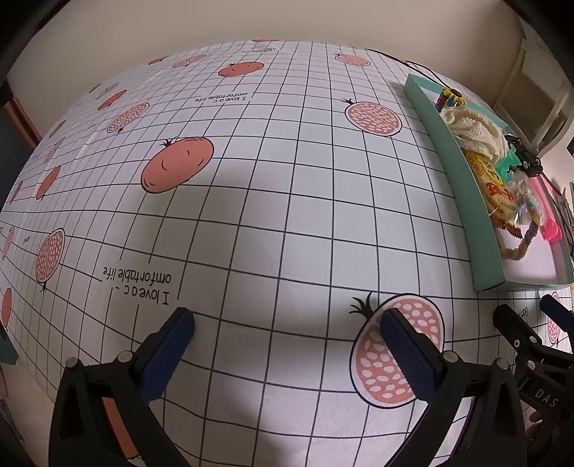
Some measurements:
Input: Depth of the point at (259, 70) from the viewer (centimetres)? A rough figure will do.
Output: approximately 24 cm
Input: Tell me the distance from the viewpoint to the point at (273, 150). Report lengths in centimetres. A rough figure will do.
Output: approximately 16 cm
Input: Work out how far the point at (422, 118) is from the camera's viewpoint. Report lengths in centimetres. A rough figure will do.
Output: approximately 19 cm
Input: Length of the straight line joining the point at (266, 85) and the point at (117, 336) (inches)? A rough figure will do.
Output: approximately 12 in
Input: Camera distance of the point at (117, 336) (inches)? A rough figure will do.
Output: approximately 4 in
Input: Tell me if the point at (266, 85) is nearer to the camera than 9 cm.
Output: no
